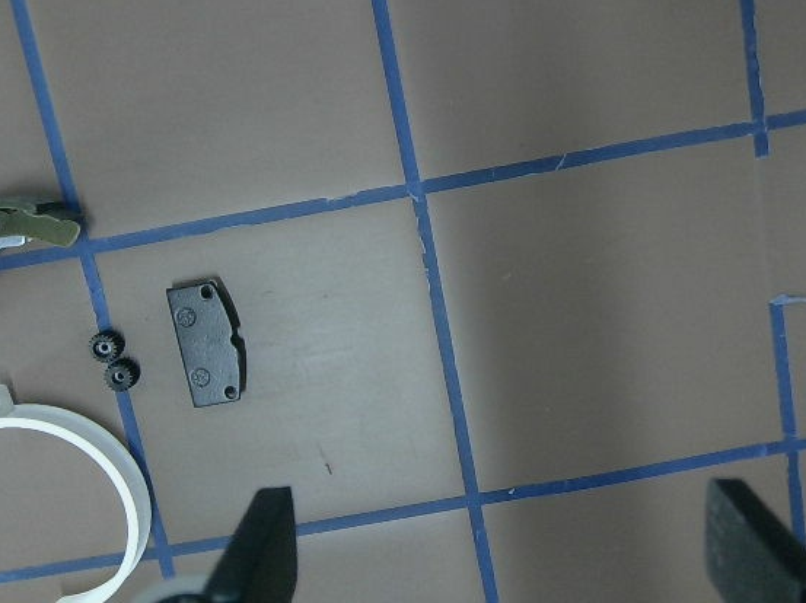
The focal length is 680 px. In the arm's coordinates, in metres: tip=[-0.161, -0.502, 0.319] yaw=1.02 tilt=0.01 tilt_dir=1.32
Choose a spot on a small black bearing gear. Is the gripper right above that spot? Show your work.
Small black bearing gear: pixel (107, 347)
Where the gripper would land: (460, 285)
Offset right in the image ≈ -0.257 m
Offset up in the image ≈ -0.040 m
Image right, in the arm's axes = (cos(yaw), sin(yaw)) = (cos(1.02), sin(1.02)) = (0.523, 0.852)
Image up, in the arm's axes = (-sin(yaw), cos(yaw)) = (-0.852, 0.523)
Move = offset right · image right + offset up · image up = -0.257 · (0.523, 0.852) + (-0.040) · (-0.852, 0.523) = (-0.100, -0.240) m
Goal = tip + move = (-0.161, -0.502) + (-0.100, -0.240) = (-0.261, -0.742) m
Length of the move = √((-0.100)² + (-0.240)²) = 0.260 m
Lined up (within 0.02 m)? 0.260 ≥ 0.02, so no
